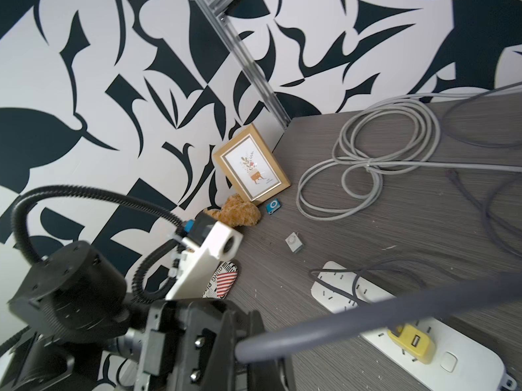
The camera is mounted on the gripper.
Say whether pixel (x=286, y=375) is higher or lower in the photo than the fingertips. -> lower
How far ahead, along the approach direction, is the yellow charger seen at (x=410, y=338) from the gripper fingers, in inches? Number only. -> 4.1
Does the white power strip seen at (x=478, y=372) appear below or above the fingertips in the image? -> below
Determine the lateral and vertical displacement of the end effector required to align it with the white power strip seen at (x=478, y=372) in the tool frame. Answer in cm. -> right by 26.1; down by 18.7
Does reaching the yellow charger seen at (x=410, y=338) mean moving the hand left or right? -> right
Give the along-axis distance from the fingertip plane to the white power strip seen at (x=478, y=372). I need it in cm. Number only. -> 7.8
